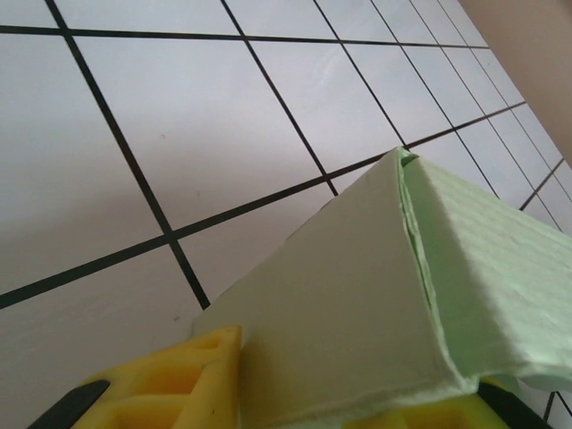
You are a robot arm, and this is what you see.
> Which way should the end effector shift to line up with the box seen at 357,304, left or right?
right
